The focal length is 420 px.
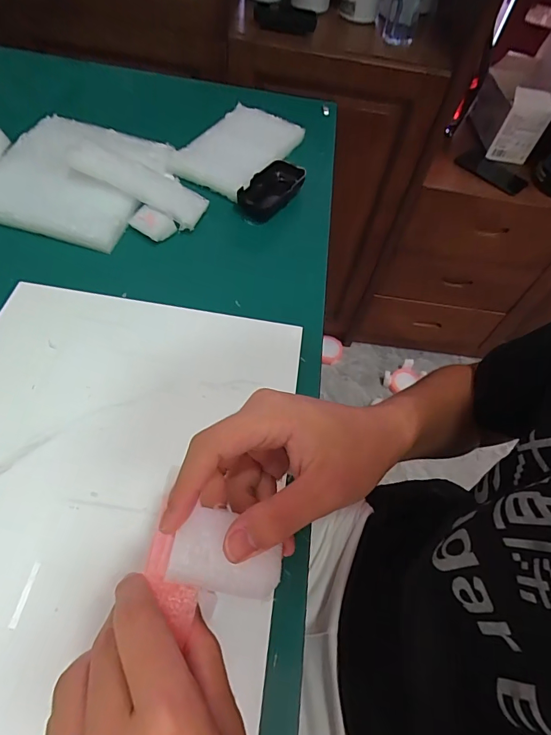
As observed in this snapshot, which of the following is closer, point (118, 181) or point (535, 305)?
point (118, 181)

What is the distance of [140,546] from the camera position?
1.035 feet

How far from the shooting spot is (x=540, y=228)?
3.361 feet

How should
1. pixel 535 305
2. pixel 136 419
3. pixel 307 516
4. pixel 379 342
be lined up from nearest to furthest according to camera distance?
pixel 307 516 → pixel 136 419 → pixel 535 305 → pixel 379 342

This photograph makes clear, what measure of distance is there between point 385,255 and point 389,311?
0.24 meters

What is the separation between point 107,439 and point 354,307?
105.1 centimetres

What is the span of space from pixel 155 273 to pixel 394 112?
25.02 inches

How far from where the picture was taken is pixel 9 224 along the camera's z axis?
49.7 centimetres

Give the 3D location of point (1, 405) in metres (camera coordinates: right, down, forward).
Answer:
(-0.236, 0.033, 0.364)

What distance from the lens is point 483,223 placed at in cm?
101.8

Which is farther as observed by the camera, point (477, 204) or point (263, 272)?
point (477, 204)

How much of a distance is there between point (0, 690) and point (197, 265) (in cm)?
42.6

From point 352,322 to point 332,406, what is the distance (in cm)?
115.8

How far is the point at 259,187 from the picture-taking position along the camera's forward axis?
584mm

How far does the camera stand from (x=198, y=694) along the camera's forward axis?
15.2 cm

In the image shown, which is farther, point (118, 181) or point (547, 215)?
point (547, 215)

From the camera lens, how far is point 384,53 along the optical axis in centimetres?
76.7

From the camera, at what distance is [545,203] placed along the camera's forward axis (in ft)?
3.17

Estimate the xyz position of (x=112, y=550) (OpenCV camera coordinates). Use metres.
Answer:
(-0.120, 0.135, 0.311)

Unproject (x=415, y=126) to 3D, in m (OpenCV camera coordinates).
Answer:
(0.290, -0.499, 0.876)

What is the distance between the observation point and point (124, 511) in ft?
1.07

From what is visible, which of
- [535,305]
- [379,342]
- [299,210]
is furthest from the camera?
[379,342]

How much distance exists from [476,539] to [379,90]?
83.9cm
